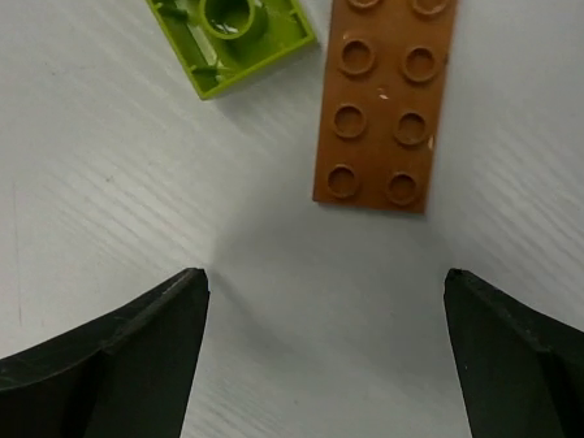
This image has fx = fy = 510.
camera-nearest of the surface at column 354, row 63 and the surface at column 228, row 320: the surface at column 354, row 63
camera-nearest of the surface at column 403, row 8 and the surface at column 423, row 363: the surface at column 403, row 8
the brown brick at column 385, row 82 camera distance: 13.2 centimetres
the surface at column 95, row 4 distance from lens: 14.1 centimetres
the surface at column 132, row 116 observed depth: 14.8 centimetres
